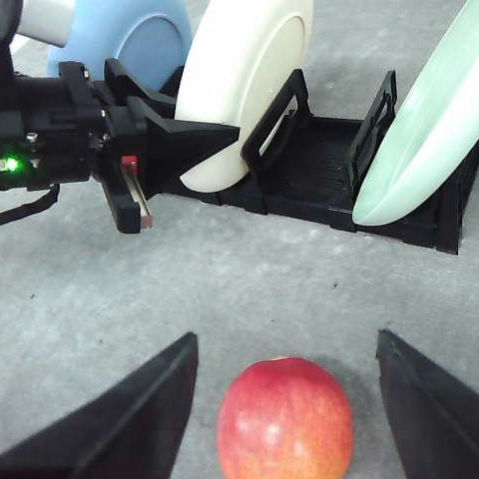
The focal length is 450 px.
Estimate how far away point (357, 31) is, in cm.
54.3
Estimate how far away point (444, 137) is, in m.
0.221
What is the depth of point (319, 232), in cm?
38.5
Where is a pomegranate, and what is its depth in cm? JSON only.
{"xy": [284, 418], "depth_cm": 23.0}
